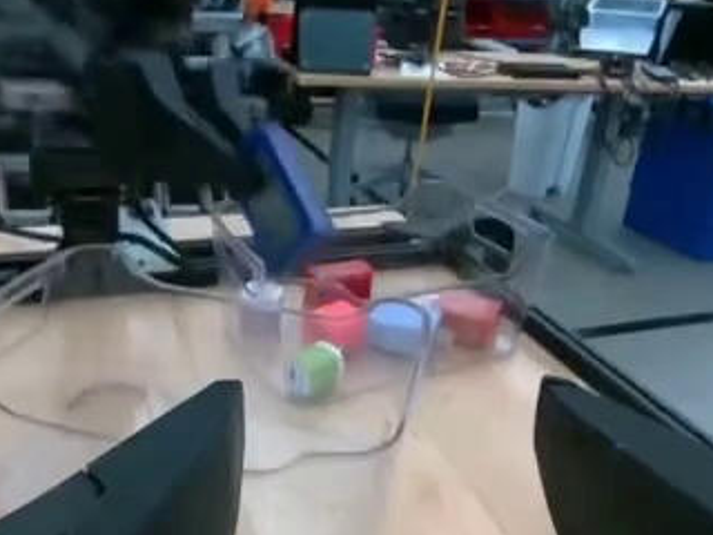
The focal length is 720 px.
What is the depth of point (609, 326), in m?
2.56
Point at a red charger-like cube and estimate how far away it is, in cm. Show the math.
Location: (471, 310)
Endpoints: (442, 313), (497, 325)
Size in pixels = √((497 - 442)² + (325 - 313)²) = 56 px
Real size ≈ 4.7 cm
Depth = focal length · real size / size in pixels = 720 · 4.7 / 56 = 60.4 cm
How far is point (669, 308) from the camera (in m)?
2.73
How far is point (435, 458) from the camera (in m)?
0.48
